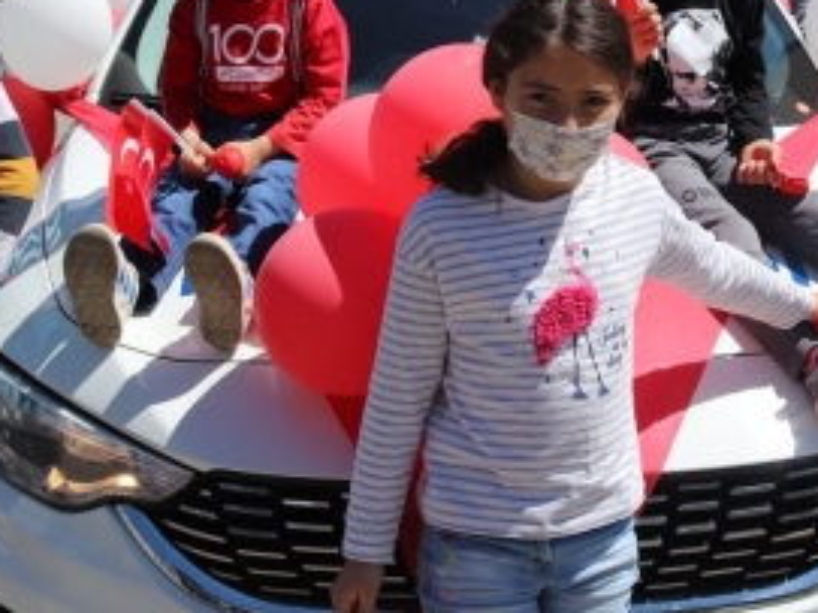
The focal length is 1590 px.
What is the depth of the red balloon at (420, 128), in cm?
265.4
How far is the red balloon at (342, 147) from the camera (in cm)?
280.9
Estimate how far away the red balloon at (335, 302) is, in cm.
244.3
